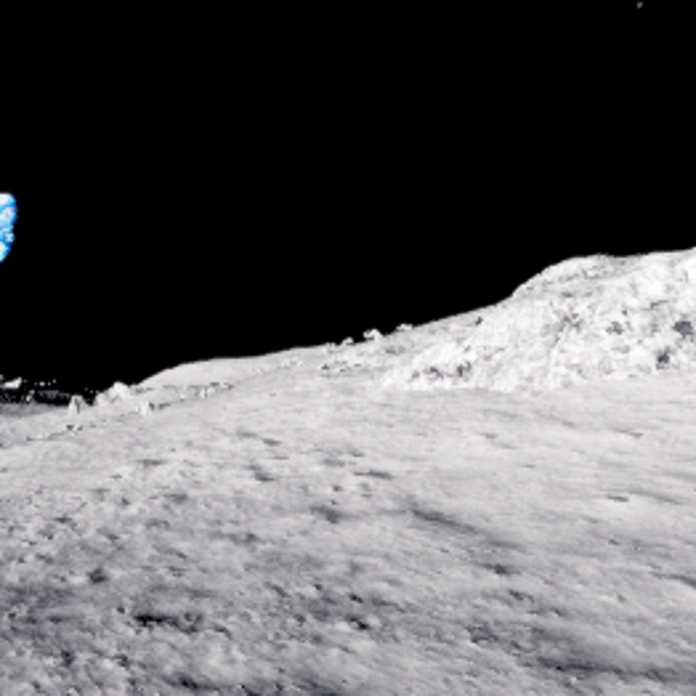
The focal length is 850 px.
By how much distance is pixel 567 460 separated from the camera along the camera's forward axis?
57.8ft

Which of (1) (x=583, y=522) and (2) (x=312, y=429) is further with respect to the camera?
(2) (x=312, y=429)

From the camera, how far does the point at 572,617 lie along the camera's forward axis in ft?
34.9

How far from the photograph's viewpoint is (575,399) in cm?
2214

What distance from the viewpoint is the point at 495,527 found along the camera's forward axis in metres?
14.4

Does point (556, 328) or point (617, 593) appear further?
point (556, 328)

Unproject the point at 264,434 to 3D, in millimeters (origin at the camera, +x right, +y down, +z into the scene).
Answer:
(-2659, 2568, 25308)

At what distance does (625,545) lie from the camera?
42.6 feet

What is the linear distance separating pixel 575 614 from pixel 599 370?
517 inches

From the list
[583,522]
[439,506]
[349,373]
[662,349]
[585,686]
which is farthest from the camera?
[349,373]

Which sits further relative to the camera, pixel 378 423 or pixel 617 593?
pixel 378 423

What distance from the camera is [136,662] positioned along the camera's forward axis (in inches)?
384

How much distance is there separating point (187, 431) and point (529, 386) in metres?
11.2

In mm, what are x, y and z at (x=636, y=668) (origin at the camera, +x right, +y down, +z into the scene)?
(2640, 3102, 9306)

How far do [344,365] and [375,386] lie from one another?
15.8 ft

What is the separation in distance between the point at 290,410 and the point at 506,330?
290 inches

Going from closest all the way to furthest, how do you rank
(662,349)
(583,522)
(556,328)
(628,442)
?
(583,522), (628,442), (662,349), (556,328)

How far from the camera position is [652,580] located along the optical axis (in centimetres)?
1162

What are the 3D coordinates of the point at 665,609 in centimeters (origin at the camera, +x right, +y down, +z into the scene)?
(335, 291, 1072)

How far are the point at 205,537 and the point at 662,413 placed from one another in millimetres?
10236

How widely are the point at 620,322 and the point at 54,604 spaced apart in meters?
15.9

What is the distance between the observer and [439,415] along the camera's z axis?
23.3 m

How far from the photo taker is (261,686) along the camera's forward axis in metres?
9.03
